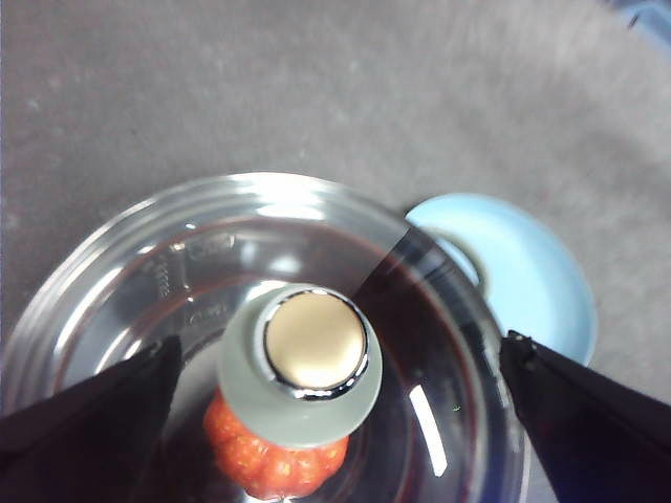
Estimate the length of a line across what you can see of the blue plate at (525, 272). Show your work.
Actual size ≈ 20.1 cm
Edge pixels: (453, 194), (590, 356)
Size in pixels = √((590 − 453)² + (356 − 194)²) = 212 px
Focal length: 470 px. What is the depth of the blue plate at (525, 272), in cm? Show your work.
Depth = focal length × actual size / size in pixels = 470 × 20.1 / 212 = 44.6 cm
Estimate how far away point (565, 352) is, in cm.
44.7
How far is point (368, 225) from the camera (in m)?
0.30
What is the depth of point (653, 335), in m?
0.49
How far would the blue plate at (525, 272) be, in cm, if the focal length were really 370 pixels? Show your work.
Depth = focal length × actual size / size in pixels = 370 × 20.1 / 212 = 35.1 cm
